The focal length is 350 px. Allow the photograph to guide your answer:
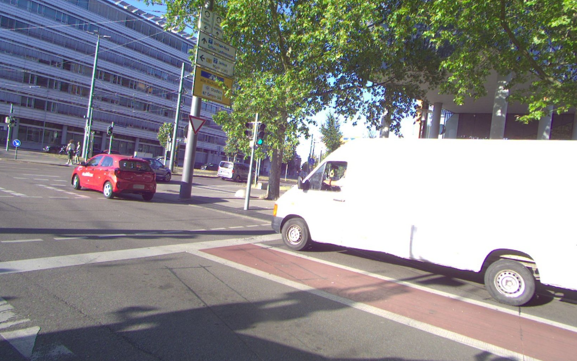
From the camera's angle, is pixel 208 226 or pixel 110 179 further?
pixel 110 179

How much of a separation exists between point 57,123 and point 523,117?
201ft

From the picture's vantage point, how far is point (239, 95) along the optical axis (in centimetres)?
1490

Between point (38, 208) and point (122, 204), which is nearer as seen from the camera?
point (38, 208)

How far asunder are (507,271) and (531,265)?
21.8 inches

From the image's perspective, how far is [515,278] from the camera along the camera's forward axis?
5.34 meters

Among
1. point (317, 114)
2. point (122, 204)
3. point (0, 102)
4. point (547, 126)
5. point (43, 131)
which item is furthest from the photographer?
point (43, 131)

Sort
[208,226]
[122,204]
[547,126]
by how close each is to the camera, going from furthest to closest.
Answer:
1. [547,126]
2. [122,204]
3. [208,226]

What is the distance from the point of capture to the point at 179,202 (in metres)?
14.0

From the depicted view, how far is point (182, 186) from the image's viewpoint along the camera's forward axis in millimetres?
21519

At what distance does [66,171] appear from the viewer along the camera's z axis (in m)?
21.7

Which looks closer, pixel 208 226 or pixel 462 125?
pixel 208 226

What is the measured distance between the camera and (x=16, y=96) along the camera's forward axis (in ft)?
166

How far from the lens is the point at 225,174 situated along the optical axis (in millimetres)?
33425

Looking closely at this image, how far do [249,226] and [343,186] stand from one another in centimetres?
380

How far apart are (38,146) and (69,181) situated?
46830mm

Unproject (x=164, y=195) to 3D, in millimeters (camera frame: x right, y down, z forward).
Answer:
(-5495, 621, 15747)

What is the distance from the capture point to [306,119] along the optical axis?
1596cm

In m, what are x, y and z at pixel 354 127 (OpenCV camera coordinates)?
(3.40, -2.64, 17.82)

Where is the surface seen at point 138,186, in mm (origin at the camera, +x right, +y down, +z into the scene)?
(-5147, 181, 12199)

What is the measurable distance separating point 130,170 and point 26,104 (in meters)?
52.1

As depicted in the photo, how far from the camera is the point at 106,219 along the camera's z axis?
27.5ft

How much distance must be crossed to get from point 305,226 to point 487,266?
3423mm
